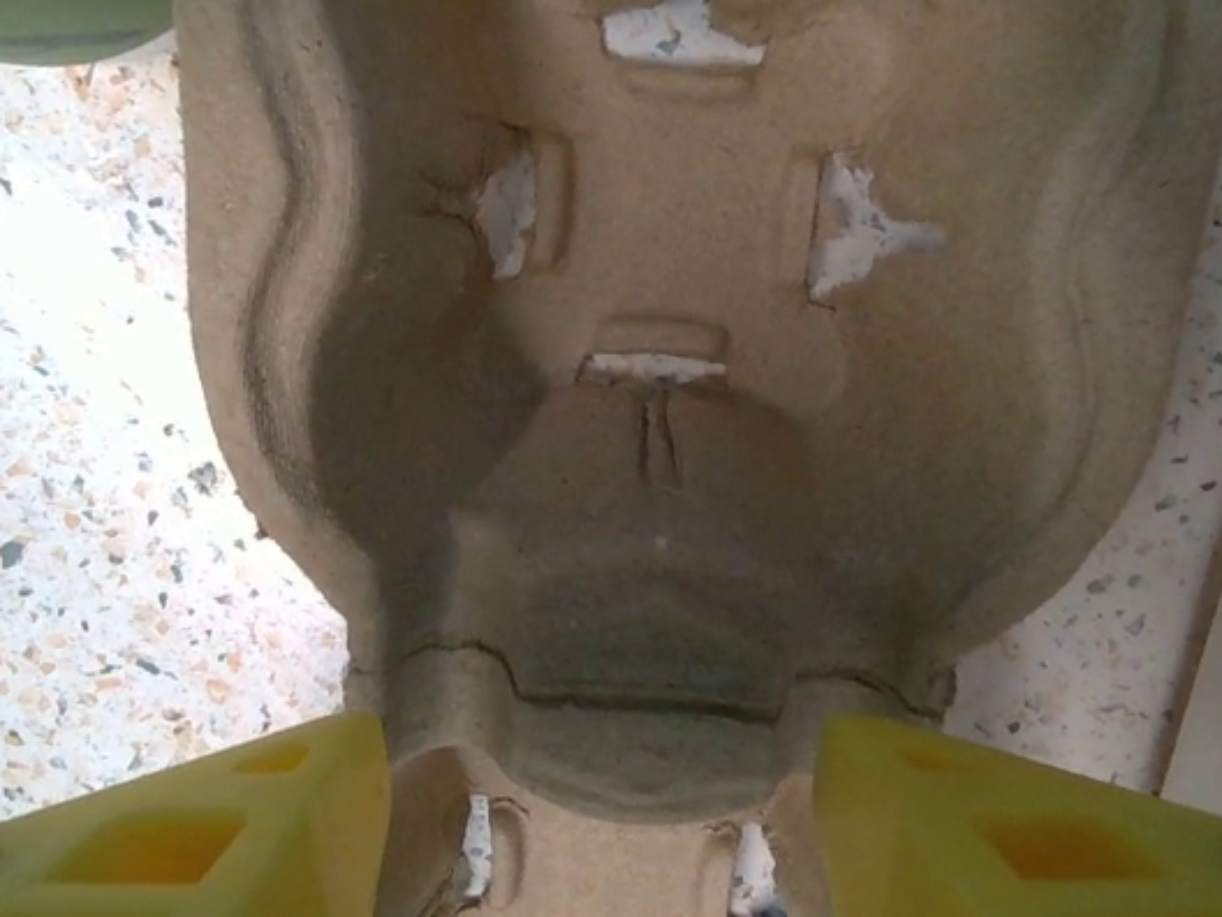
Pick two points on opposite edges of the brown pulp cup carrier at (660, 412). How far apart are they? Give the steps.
Actual span ≈ 10.1 cm
Endpoints: (214, 412), (1158, 412)
Span in the image = 1158 − 214 = 944 px
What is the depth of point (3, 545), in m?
0.14
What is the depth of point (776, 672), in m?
0.10
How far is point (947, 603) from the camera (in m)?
0.10
